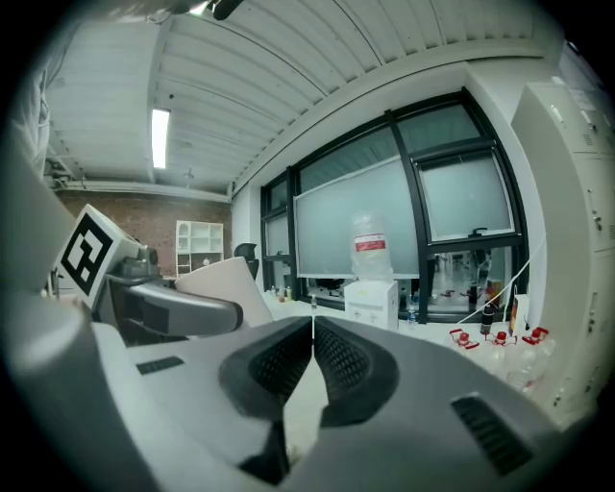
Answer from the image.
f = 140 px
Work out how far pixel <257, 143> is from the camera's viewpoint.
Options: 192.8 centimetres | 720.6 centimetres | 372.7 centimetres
192.8 centimetres
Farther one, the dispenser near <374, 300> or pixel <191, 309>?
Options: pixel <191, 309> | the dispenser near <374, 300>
the dispenser near <374, 300>
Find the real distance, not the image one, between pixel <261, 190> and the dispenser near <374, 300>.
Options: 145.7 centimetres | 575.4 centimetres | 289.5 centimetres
289.5 centimetres
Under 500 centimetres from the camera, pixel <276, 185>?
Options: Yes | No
Yes
